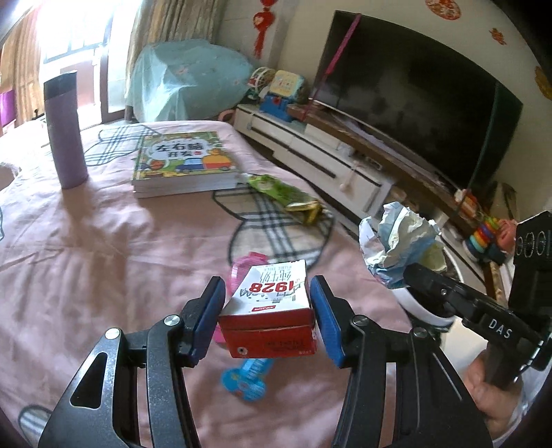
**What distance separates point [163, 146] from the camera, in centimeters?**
The depth is 32.3 centimeters.

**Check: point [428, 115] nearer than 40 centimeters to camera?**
No.

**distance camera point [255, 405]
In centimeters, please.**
About 12.7 centimeters.

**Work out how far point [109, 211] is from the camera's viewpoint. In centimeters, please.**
Around 23.0 centimeters.

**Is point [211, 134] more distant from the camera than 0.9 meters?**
No.

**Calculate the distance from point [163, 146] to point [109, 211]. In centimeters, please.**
They're about 15.4 centimeters apart.

